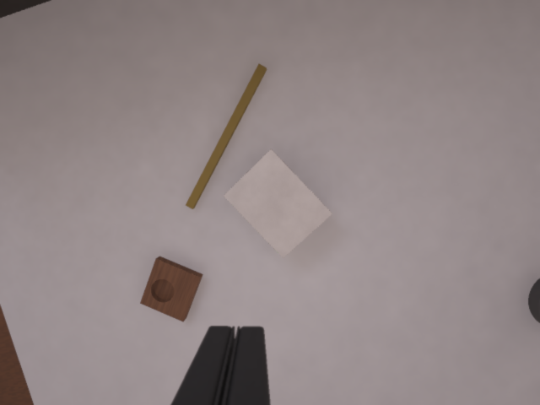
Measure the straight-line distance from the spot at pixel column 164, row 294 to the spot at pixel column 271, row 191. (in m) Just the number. 0.24
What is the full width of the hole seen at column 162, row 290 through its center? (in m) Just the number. 0.04
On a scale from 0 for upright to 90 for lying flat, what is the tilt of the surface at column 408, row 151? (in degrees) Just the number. 90
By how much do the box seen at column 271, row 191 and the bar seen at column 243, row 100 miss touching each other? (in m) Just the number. 0.04
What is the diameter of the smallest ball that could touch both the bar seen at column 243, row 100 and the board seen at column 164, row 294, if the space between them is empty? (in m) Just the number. 0.09
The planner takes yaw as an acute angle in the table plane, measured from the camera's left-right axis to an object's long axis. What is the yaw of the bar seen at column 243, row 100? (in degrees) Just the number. 61
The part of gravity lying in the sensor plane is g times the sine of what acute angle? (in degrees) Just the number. 8
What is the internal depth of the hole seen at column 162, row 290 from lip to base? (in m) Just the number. 0.01
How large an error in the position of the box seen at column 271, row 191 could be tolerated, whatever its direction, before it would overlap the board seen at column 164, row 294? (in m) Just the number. 0.12
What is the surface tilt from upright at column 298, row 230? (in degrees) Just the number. 90
